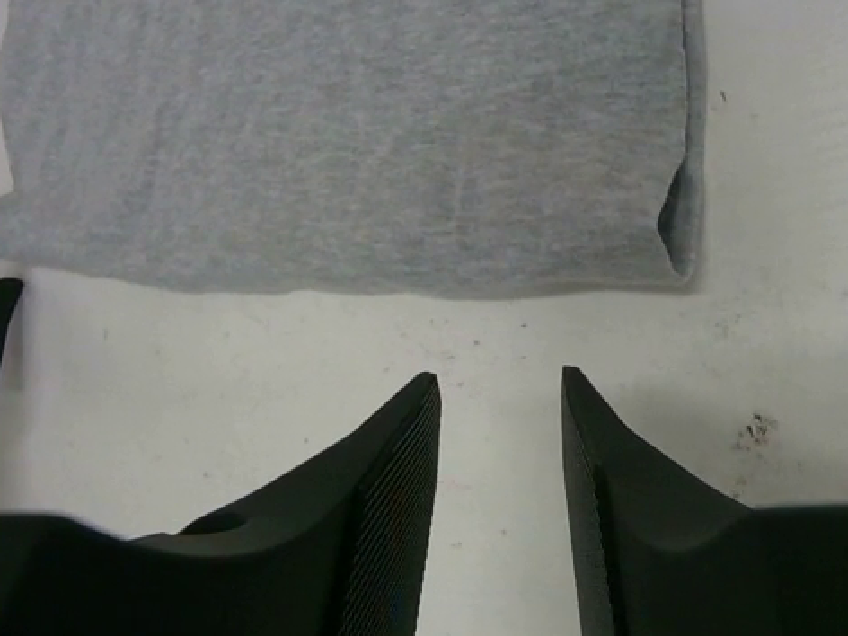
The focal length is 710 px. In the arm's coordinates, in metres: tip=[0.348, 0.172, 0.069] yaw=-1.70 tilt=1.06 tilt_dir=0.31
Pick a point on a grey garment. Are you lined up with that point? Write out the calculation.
Grey garment: at (345, 72)
Where the gripper would land, going straight down: (615, 371)
Gap right in the picture ≈ -0.102 m
Gap up in the picture ≈ 0.102 m
Picture right, in the arm's axes = (cos(yaw), sin(yaw)) = (cos(-1.70), sin(-1.70)) = (-0.129, -0.992)
Picture up, in the arm's axes = (-sin(yaw), cos(yaw)) = (0.992, -0.129)
Move = gap right × picture right + gap up × picture up = -0.102 × (-0.129, -0.992) + 0.102 × (0.992, -0.129) = (0.114, 0.088) m
Goal = tip + move = (0.348, 0.172) + (0.114, 0.088) = (0.462, 0.260) m
Distance to move = √(0.114² + 0.088²) = 0.144 m
Lined up (within 0.02 m)? 0.144 ≥ 0.02, so no
